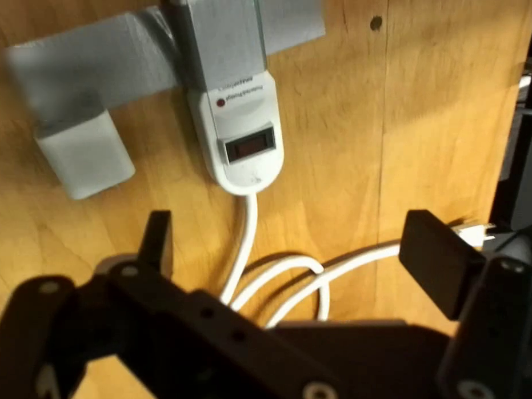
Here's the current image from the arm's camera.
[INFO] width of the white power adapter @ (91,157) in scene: 4 cm
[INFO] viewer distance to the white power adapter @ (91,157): 23 cm
